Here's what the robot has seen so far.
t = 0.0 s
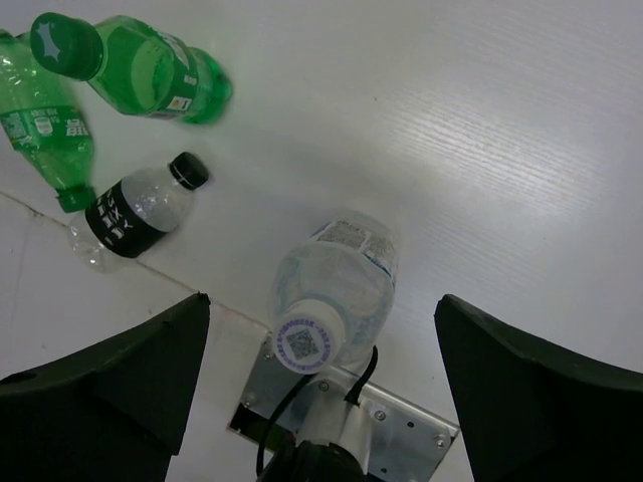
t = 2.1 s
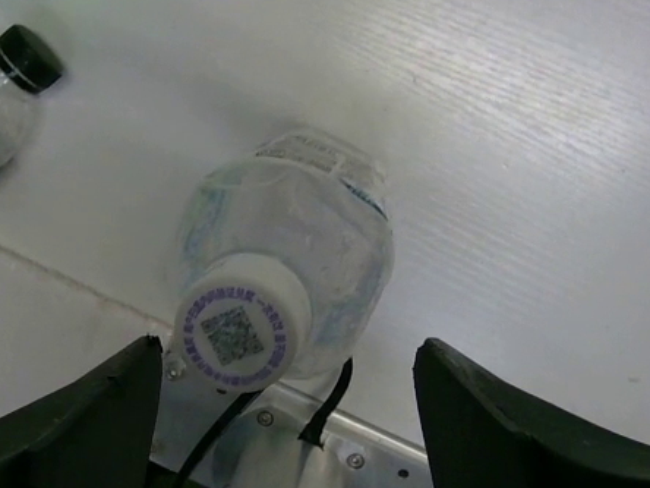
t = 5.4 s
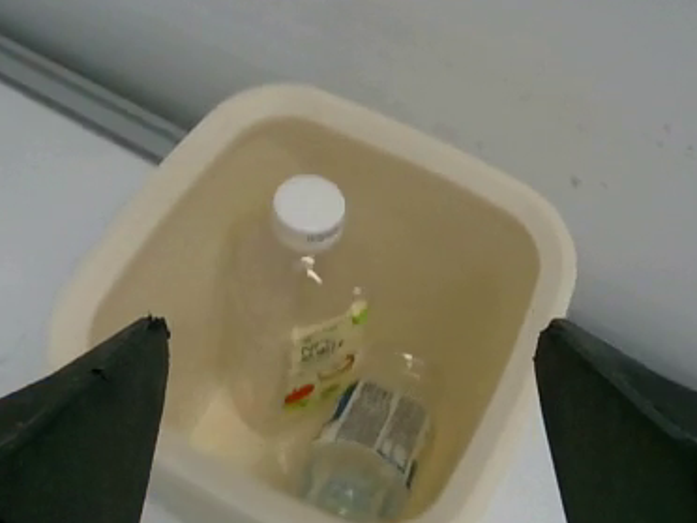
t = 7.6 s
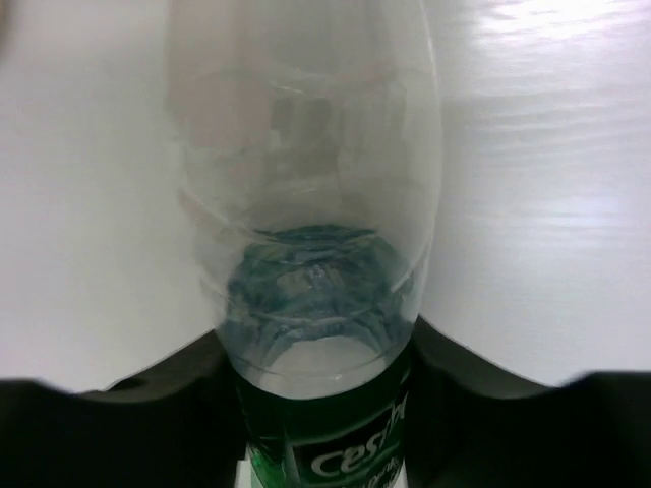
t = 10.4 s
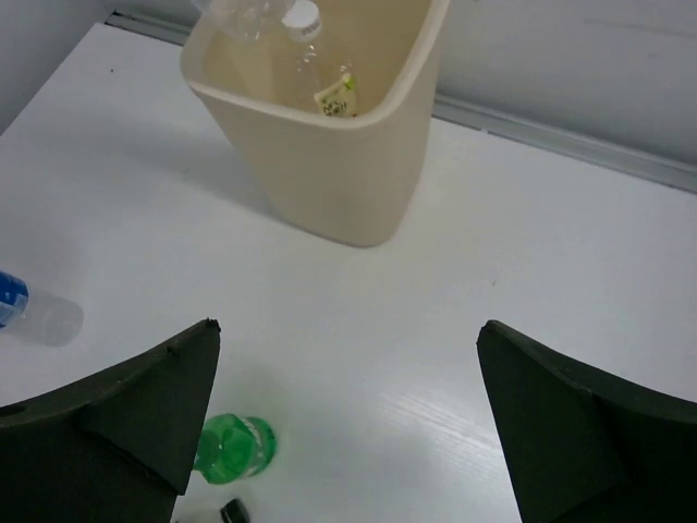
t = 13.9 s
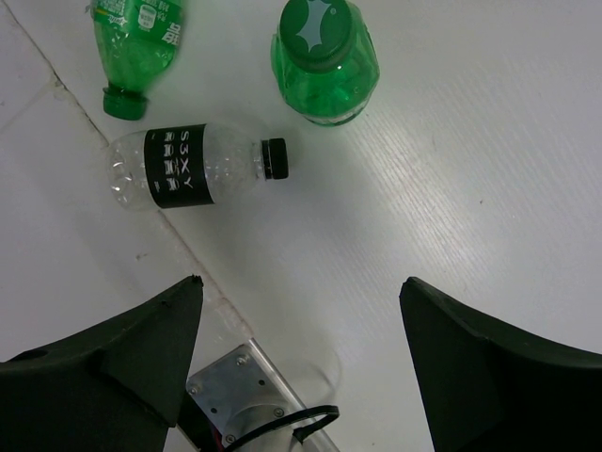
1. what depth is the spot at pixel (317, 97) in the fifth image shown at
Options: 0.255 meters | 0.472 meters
0.472 meters
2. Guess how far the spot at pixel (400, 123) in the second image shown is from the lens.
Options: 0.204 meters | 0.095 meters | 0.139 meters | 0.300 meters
0.300 meters
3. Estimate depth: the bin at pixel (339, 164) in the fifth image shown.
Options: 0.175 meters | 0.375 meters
0.375 meters
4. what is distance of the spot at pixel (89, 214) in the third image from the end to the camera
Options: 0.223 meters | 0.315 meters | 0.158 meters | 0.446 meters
0.158 meters
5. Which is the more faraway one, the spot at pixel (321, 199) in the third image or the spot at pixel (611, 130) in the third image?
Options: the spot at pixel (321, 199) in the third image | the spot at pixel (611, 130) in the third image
the spot at pixel (611, 130) in the third image
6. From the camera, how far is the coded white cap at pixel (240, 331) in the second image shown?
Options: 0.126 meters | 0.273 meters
0.126 meters
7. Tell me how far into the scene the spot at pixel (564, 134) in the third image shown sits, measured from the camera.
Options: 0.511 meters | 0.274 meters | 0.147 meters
0.511 meters
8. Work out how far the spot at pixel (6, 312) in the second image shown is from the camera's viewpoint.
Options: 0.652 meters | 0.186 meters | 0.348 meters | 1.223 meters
0.348 meters
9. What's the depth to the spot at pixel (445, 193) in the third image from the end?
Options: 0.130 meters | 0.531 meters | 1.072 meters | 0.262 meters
0.130 meters
